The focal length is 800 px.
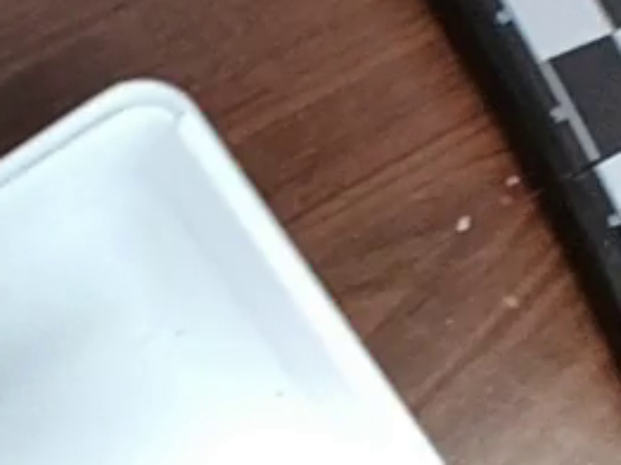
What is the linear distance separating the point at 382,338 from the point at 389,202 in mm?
36

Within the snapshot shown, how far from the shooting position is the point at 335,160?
0.211 meters

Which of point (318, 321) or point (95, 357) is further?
point (95, 357)

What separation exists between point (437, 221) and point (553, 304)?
42 millimetres

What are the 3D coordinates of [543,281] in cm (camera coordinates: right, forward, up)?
(6.6, 22.1, -1.3)

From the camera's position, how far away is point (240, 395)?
18.6 cm

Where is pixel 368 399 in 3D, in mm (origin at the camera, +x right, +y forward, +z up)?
(12, 155, -33)

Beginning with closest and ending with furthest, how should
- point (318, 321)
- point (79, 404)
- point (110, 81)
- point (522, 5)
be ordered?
1. point (318, 321)
2. point (79, 404)
3. point (110, 81)
4. point (522, 5)

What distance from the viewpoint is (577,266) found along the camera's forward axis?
0.221 metres

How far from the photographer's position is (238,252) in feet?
0.555

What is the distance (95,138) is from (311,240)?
66mm

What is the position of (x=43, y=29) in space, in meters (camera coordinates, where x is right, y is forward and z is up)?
(-0.069, 0.198, 0.054)

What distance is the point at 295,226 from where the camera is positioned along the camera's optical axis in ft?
0.667

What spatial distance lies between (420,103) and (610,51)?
0.207 ft

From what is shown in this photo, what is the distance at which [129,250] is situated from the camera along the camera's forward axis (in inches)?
7.37

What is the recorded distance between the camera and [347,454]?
18.9cm

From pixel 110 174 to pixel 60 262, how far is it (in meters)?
0.024

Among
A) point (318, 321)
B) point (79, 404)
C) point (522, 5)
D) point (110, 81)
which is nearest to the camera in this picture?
point (318, 321)

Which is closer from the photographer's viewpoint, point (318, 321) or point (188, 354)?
point (318, 321)

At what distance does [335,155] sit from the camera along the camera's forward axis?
8.32 inches

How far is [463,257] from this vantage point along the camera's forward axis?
215 millimetres

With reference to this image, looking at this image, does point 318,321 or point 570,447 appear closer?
point 318,321
